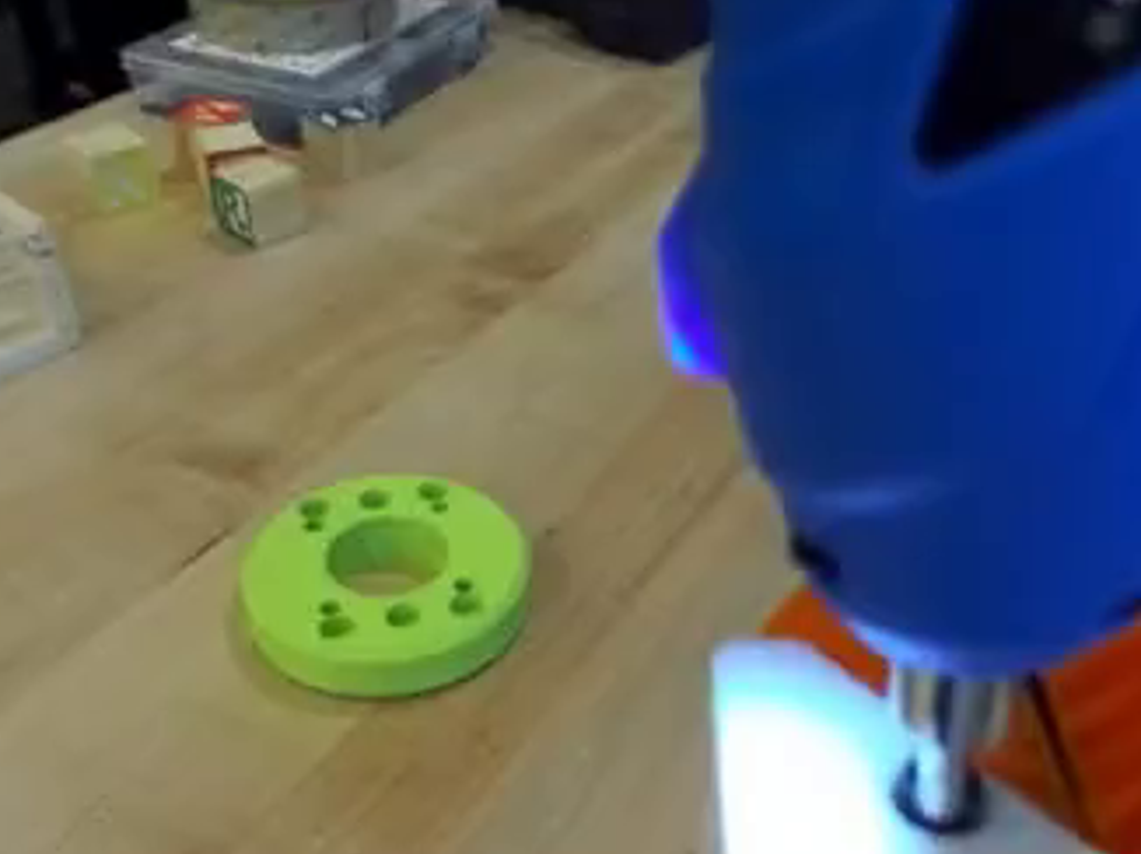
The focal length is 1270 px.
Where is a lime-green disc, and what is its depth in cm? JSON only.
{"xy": [386, 565], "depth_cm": 41.6}
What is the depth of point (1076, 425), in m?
0.104
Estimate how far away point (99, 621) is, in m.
0.395
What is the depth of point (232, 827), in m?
0.338
